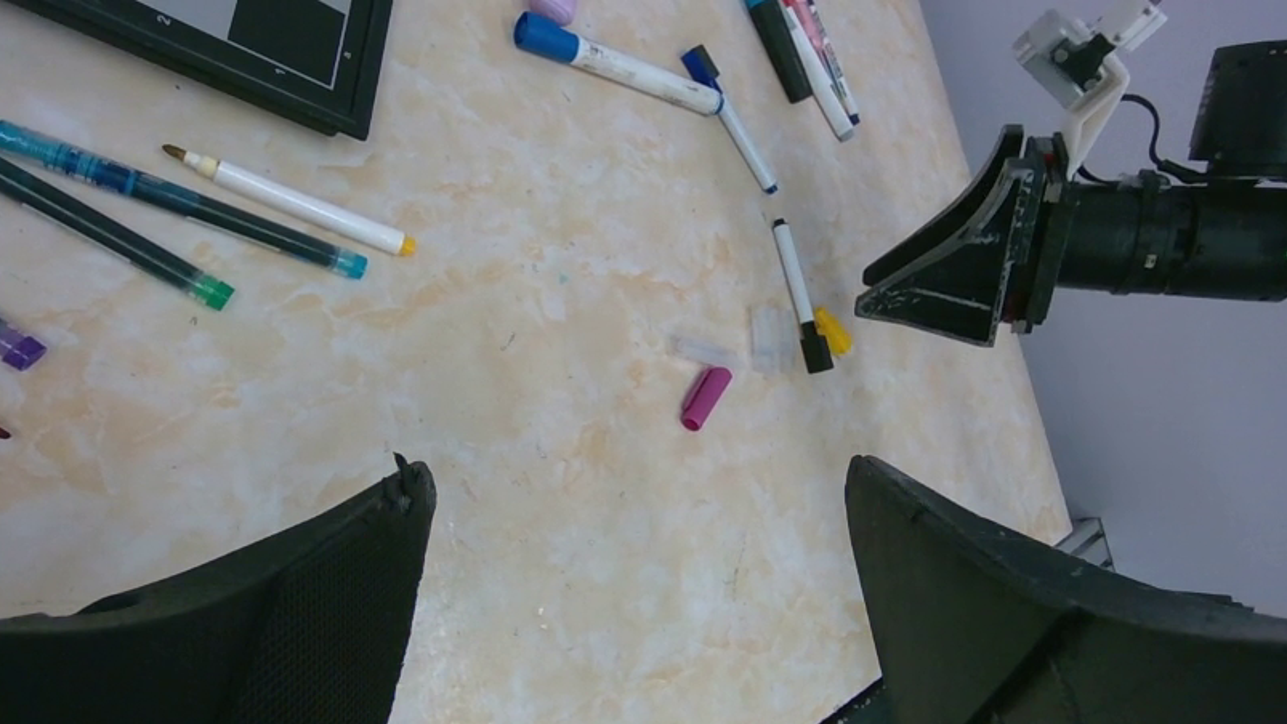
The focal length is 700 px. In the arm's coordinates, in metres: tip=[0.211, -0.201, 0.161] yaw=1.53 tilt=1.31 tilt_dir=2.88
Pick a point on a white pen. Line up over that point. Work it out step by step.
White pen: at (310, 209)
Going straight down, the gripper lands at: (389, 542)
Gap right in the picture ≈ -0.051 m
Gap up in the picture ≈ 0.117 m
Picture right, in the arm's axes = (cos(yaw), sin(yaw)) = (cos(1.53), sin(1.53)) = (0.041, 0.999)
Picture up, in the arm's axes = (-sin(yaw), cos(yaw)) = (-0.999, 0.041)
Move = gap right · picture right + gap up · picture up = -0.051 · (0.041, 0.999) + 0.117 · (-0.999, 0.041) = (-0.119, -0.046) m
Target = tip + move = (0.211, -0.201) + (-0.119, -0.046) = (0.092, -0.247) m
Distance to move = √((-0.119)² + (-0.046)²) = 0.128 m
Lined up already (within 0.02 m)? 0.128 ≥ 0.02, so no
